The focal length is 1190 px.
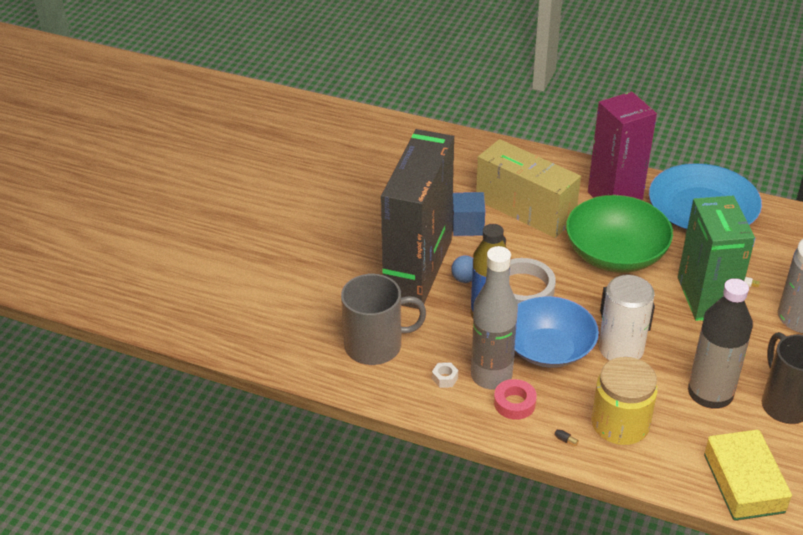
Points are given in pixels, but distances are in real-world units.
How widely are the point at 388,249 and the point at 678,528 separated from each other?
1224 mm

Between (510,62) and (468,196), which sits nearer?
(468,196)

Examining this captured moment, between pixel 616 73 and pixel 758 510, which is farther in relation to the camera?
pixel 616 73

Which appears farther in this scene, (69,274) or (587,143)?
(587,143)

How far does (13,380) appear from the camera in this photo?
2.955 metres

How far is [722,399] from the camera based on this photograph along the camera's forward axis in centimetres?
164.8

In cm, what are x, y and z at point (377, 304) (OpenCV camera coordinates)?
(-3.5, 5.5, 175.9)

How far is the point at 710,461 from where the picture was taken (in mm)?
1577

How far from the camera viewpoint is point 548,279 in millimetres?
1834

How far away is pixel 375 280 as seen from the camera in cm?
172.7

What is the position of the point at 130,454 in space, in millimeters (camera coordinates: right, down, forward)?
(-632, 437, 2780)

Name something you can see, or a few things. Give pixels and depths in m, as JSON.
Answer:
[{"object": "bowl", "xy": [554, 331], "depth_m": 1.770}, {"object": "box", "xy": [713, 251], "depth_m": 1.695}]

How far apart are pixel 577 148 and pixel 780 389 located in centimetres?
210.5

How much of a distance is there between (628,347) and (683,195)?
418 millimetres

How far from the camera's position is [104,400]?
2.903 metres

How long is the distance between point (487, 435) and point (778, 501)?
1.265ft

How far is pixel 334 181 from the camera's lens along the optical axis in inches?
80.65

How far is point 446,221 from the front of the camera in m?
1.857
